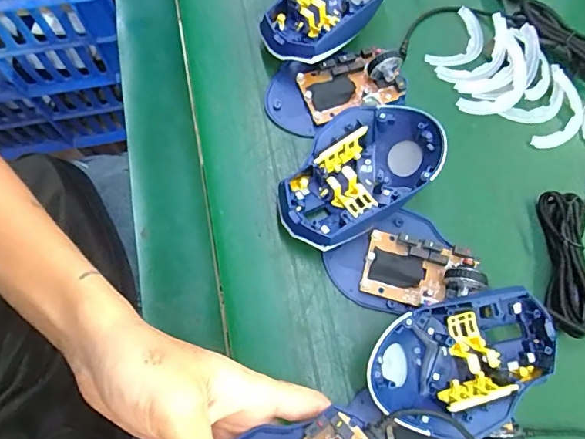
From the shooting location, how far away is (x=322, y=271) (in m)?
0.323

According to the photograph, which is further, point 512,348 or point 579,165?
point 579,165

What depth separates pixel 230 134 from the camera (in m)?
0.352

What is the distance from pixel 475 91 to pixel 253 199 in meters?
0.195

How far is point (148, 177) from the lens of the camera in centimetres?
33.4

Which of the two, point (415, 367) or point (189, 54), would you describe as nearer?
point (415, 367)

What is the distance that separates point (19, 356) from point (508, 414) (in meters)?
0.312

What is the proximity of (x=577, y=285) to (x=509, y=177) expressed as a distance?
90 millimetres

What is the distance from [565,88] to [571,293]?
164 millimetres

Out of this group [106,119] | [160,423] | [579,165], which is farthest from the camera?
[106,119]

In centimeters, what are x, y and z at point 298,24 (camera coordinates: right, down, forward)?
(0.5, -15.4, 36.5)

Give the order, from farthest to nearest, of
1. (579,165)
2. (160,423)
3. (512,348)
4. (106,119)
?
(106,119)
(579,165)
(512,348)
(160,423)

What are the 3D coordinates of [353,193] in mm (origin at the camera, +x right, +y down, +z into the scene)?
(43, -19, 329)

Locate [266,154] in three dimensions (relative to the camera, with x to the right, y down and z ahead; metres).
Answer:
(-0.020, -0.049, 0.348)

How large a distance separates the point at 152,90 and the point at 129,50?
4.0 centimetres

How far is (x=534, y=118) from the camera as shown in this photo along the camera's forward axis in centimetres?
36.2

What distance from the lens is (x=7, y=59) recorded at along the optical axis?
45.8cm

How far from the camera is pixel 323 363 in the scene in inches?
12.04

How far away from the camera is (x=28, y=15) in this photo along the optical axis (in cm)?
41.8

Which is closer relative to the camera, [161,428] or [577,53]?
[161,428]

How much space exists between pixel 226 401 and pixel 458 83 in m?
0.294

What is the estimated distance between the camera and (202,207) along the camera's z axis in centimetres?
33.3

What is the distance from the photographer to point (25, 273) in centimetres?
26.6
